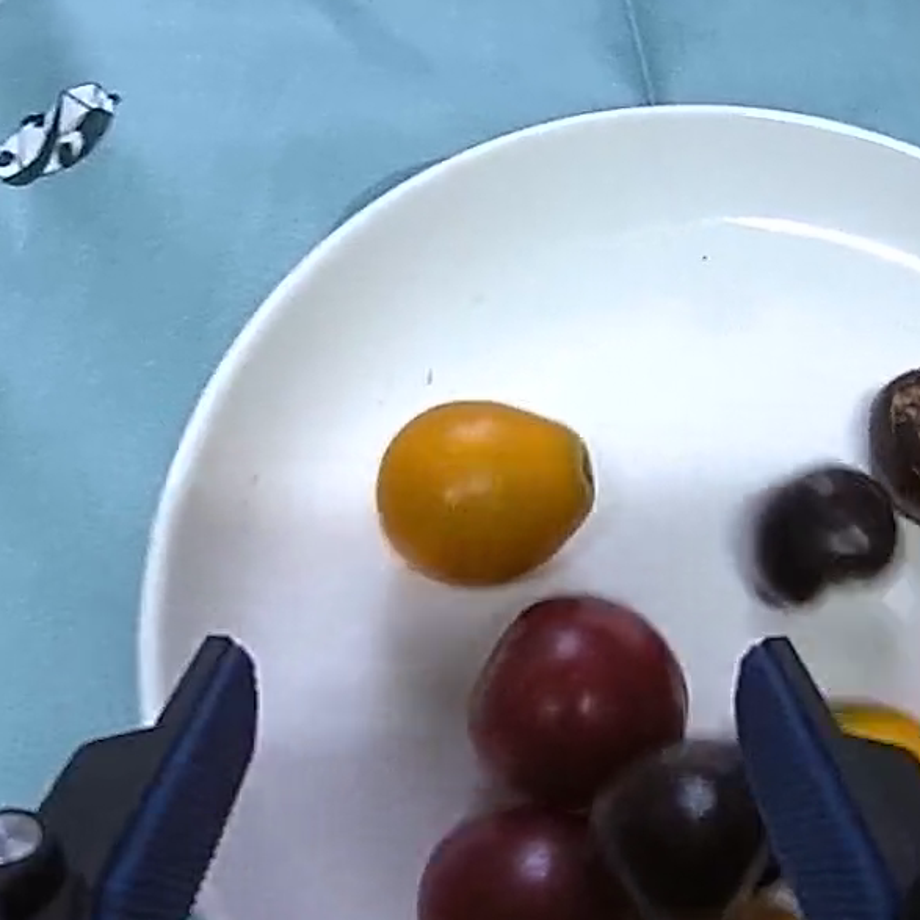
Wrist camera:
- If this photo were printed mirror-reversed across a two-page spread, which page would the white plate seen at (651, 226) be on, right or left?
- left
- Numbering the items starting from the image's left edge, which gets number 1, the yellow fruit seen at (481, 492) or the dark plum seen at (682, 829)?
- the yellow fruit
- Should a rope on the dark plum seen at (682, 829) be pulled leftwards to centre it in the frame?
- yes
